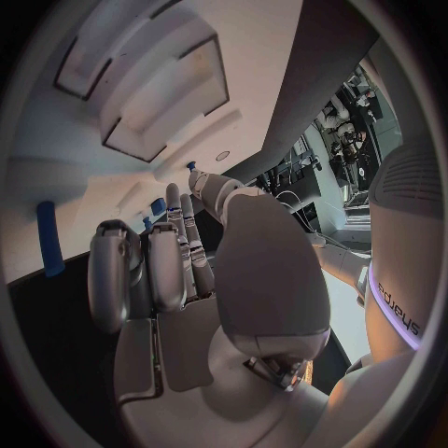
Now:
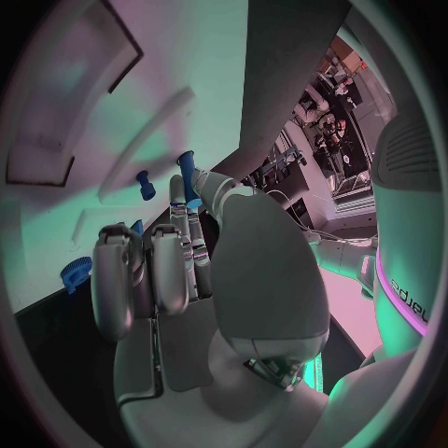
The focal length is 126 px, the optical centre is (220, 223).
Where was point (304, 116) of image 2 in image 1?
[324, 121]
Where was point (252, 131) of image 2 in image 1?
[274, 138]
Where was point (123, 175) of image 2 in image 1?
[179, 161]
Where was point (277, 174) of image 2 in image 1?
[291, 175]
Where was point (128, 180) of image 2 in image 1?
[180, 166]
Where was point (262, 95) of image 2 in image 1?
[287, 113]
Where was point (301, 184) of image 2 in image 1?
[314, 189]
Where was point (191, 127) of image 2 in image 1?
[233, 135]
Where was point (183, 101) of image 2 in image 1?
[233, 118]
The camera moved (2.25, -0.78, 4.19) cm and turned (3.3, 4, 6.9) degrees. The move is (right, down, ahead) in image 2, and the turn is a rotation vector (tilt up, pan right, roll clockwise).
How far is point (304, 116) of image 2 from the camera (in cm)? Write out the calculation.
Match in image 1: (324, 121)
Lens distortion: too large to triangulate
Estimated depth: about 164.3 cm
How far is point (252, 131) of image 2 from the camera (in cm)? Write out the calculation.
Match in image 1: (274, 138)
Lens distortion: too large to triangulate
Estimated depth: about 20.5 cm
